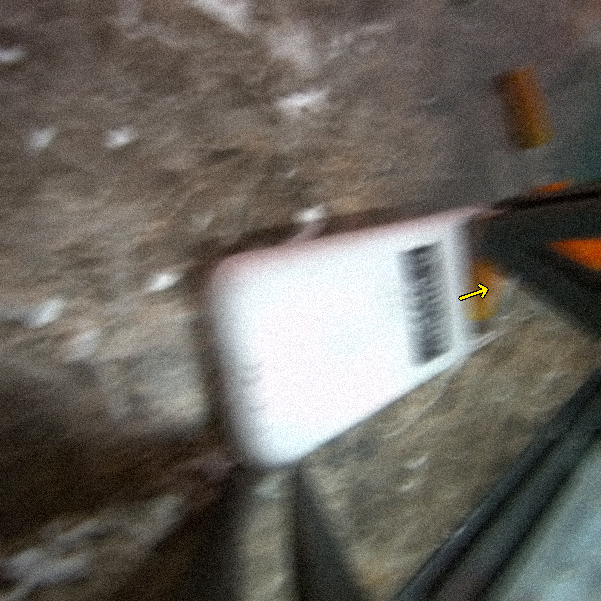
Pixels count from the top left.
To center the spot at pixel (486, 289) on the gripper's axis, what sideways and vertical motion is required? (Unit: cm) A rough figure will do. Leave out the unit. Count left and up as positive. (-9, 3)
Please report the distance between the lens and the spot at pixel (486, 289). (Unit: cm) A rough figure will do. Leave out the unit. 13
